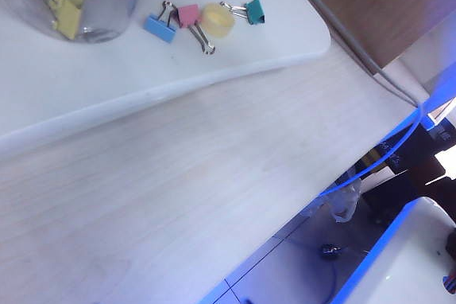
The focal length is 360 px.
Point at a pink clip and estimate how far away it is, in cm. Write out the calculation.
Position in the image: (188, 13)
Endpoints: (187, 6), (190, 25)
Apparent span = √((190 - 187)² + (25 - 6)²) = 19 px
True span ≈ 1.7 cm
Distance = focal length × true span / apparent span = 360 × 1.7 / 19 = 32.2 cm
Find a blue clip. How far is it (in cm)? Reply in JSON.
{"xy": [155, 25], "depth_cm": 30.4}
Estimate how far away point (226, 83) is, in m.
0.415
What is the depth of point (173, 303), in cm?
27.3
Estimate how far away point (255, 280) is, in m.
1.148
